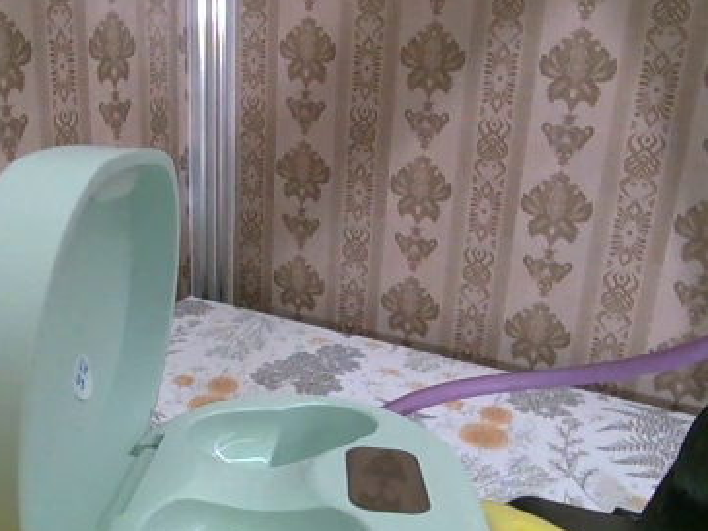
What's the depth of point (207, 201) in this frame? Use m. About 0.908 m
Any idea how far point (144, 224) is from point (265, 240)? Use m. About 0.832 m
Point (325, 195) from point (209, 92), distance? Use m. About 0.181 m
